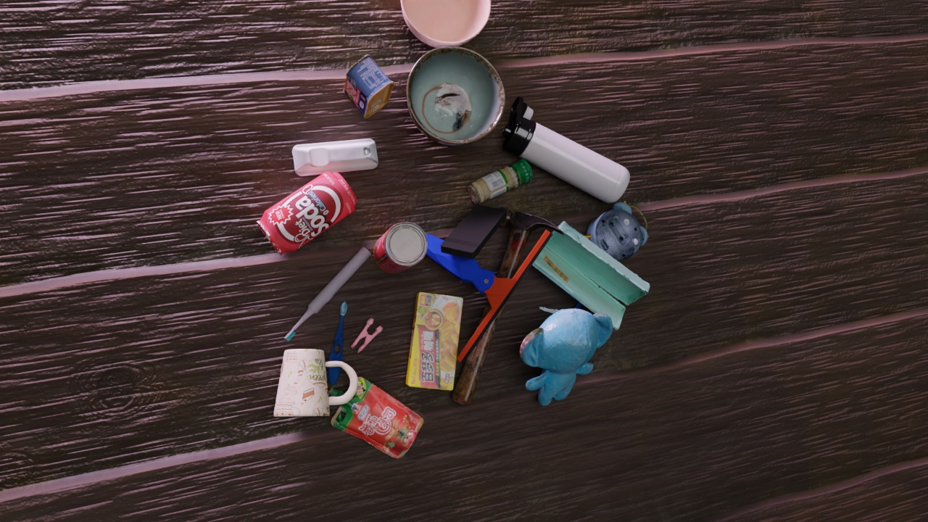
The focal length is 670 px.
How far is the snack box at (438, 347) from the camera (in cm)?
107.7
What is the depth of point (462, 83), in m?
1.038
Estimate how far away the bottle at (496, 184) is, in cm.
112.3
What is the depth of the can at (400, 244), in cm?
102.6
